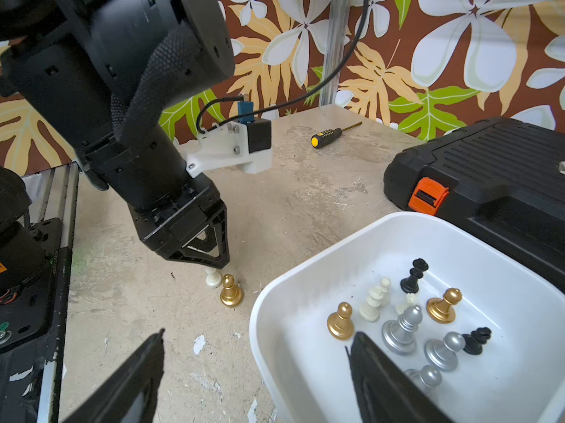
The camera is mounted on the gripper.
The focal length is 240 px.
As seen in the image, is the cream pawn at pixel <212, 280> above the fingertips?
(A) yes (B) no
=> (A)
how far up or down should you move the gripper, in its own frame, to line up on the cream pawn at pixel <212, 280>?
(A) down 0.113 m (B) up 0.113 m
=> (A)
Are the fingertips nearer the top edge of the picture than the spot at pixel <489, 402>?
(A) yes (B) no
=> (A)
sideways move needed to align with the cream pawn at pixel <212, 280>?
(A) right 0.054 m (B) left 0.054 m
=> (B)
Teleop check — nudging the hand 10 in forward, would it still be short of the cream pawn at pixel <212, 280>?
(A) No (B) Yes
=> (A)
